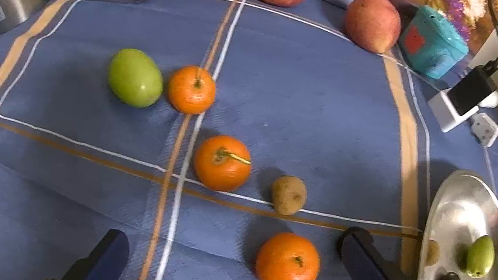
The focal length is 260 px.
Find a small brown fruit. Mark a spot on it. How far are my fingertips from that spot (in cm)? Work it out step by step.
Where the fingertips would meet: pixel (232, 222), depth ≈ 13.1 cm
Small brown fruit: pixel (288, 195), depth ≈ 16.5 cm
Forward = object depth - fingertip depth = 16.5 - 13.1 = 3.4 cm
Right of the fingertips ≈ 3.7 cm
Down from the fingertips ≈ -0.8 cm
Total distance = sqrt(forward^2 + right^2 + down^2) = sqrt(3.4^2 + 3.7^2 + (-0.8)^2) = 5.1 cm
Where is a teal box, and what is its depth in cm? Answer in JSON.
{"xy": [431, 42], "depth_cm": 24.6}
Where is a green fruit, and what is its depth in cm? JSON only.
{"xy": [135, 77], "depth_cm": 17.0}
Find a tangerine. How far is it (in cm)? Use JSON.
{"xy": [287, 264], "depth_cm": 13.6}
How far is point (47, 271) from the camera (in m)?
0.130
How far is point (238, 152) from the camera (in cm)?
16.2
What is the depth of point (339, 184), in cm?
19.4
